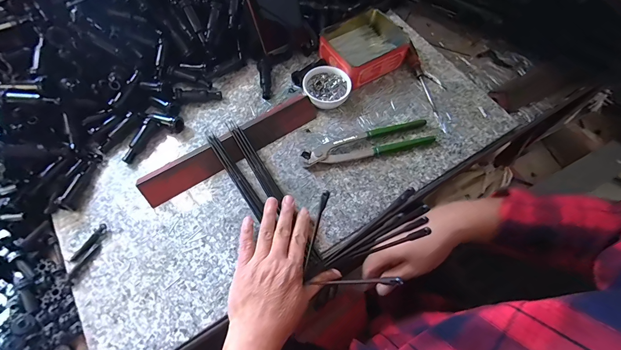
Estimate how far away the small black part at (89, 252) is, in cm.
35.4
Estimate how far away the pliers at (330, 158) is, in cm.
42.8
